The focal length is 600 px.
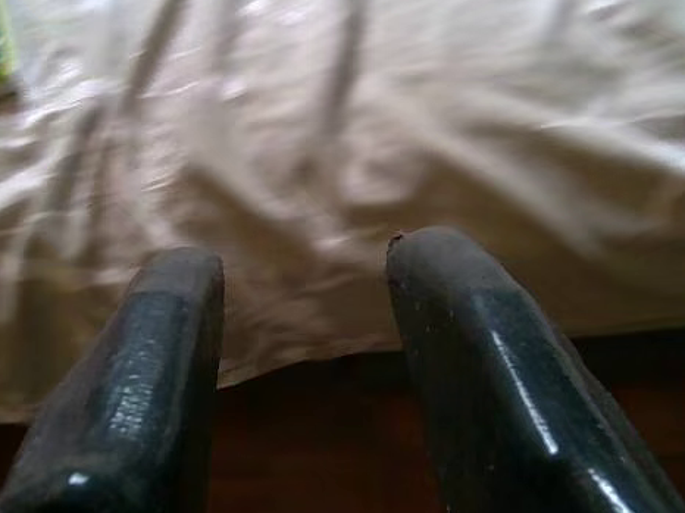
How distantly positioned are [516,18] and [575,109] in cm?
7.1

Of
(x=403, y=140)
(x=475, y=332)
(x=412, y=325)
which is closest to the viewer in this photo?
(x=475, y=332)

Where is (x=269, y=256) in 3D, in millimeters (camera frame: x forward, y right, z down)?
(361, -45, 0)

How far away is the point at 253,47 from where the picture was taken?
367 mm

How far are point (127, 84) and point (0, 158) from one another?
92mm

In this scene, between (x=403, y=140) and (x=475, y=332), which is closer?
(x=475, y=332)

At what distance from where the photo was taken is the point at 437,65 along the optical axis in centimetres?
36.4

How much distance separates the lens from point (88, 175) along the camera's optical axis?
0.354 metres

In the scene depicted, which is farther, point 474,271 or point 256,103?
point 256,103

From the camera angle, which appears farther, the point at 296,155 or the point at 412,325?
the point at 296,155

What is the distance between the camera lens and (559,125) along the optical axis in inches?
13.83

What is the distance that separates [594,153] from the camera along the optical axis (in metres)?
0.341

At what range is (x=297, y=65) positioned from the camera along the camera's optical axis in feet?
1.190

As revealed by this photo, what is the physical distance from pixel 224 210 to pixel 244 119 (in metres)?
0.057

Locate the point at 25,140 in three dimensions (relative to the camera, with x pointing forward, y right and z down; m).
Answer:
(0.355, -0.199, -0.073)

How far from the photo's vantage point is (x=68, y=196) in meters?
0.353

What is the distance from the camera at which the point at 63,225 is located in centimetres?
35.1

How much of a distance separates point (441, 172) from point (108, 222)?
0.204 m

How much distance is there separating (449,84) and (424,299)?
0.986ft

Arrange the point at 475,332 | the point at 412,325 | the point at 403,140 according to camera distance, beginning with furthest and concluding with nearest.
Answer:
the point at 403,140, the point at 412,325, the point at 475,332

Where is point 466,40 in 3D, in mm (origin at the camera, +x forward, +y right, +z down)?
(368, 77, -135)

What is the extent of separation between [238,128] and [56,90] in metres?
0.122

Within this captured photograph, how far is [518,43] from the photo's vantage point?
1.202 ft
